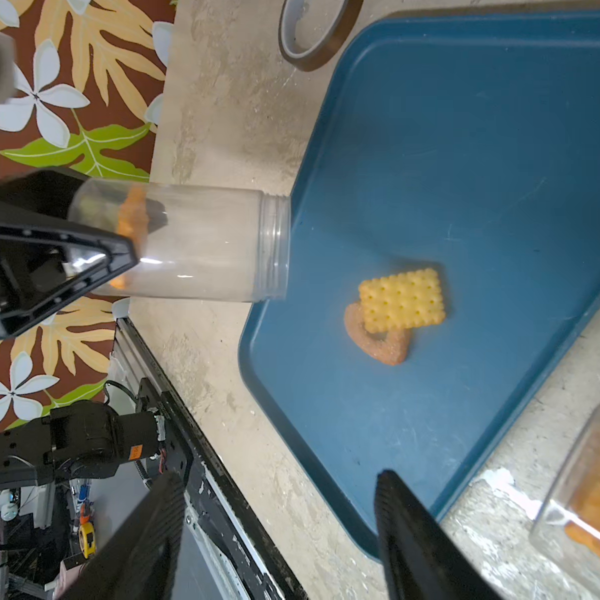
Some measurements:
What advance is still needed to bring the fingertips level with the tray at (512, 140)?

Looks like 139 mm.

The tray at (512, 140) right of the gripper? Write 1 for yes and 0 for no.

1

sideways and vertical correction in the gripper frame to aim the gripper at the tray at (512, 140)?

Shift 128 mm to the right and 78 mm up.

